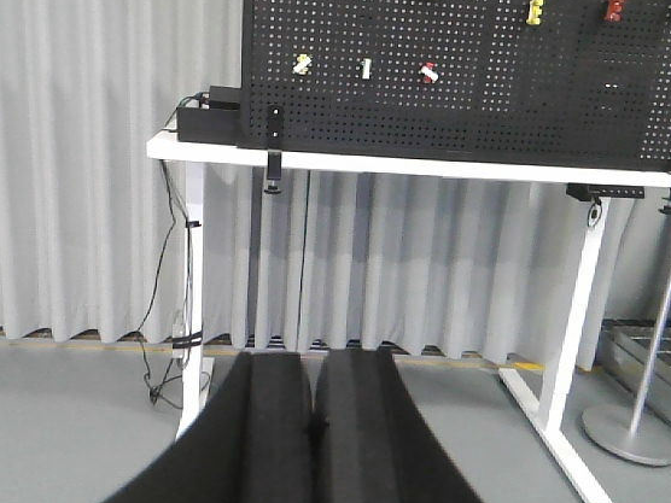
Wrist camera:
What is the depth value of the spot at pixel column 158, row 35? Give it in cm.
177.8
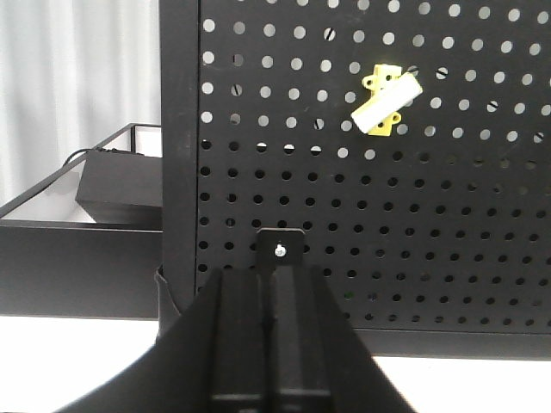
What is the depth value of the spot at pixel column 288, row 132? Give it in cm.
23.9
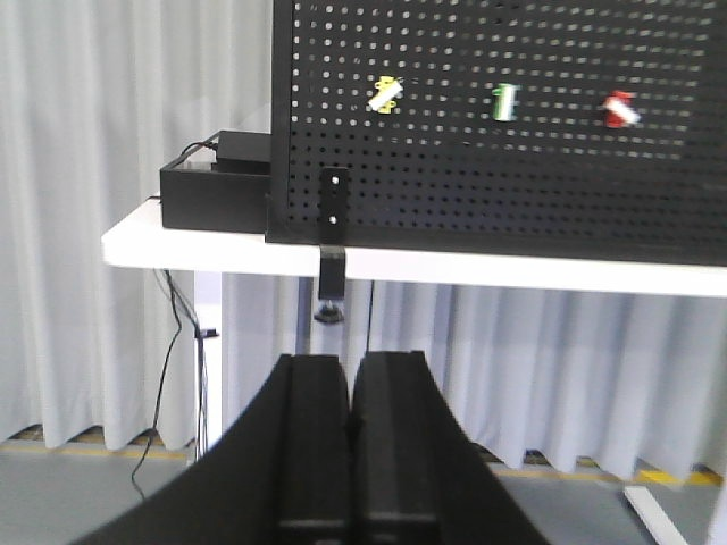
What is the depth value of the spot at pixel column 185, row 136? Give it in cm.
131.5
